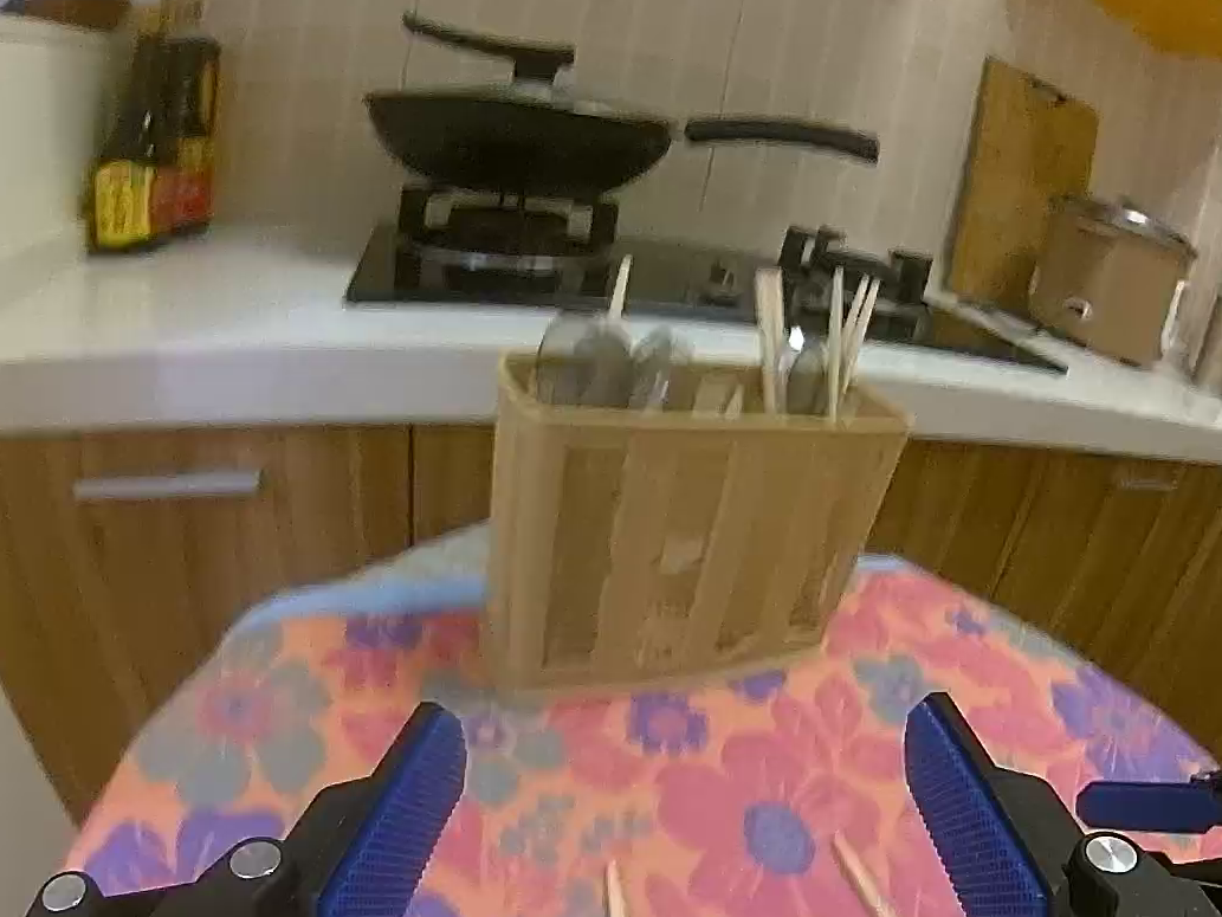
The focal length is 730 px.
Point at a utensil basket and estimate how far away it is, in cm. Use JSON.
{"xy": [671, 544], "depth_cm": 30.7}
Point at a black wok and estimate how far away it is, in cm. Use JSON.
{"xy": [506, 139], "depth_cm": 53.7}
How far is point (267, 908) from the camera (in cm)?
6.4
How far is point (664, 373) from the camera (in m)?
0.284
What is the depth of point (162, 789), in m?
0.225
